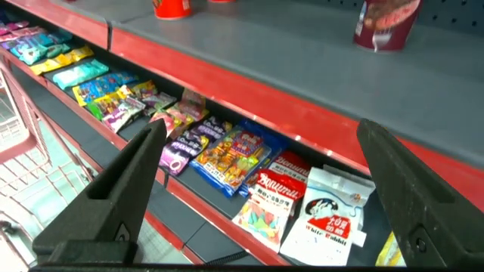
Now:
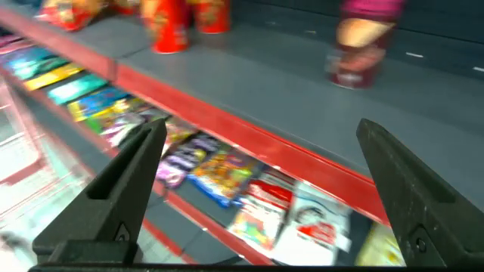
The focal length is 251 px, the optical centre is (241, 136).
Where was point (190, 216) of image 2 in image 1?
[192, 205]
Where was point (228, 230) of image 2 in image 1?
[233, 221]
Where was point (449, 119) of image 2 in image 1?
out of view
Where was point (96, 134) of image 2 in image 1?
[98, 120]
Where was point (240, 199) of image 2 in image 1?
[246, 189]
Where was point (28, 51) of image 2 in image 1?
[29, 38]
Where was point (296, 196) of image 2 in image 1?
[306, 186]
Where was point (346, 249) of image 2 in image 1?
[360, 244]
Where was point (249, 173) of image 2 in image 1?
[256, 161]
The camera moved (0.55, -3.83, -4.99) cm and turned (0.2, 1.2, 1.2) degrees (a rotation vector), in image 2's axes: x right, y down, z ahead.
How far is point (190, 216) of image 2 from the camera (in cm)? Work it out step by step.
Match in image 1: (192, 205)
Lens distortion: small
Corrected for the turn = (192, 205) rotated by (-0.2, -1.2, -1.2) degrees = (188, 207)
Shift in y = 207 - 216 = -9 px, too small to triangulate
Depth ~ 71.9 cm
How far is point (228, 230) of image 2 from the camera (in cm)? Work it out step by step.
Match in image 1: (233, 221)
Lens distortion: small
Corrected for the turn = (233, 221) rotated by (-0.2, -1.2, -1.2) degrees = (230, 222)
Shift in y = 222 - 230 = -8 px, too small to triangulate
Depth ~ 64.9 cm
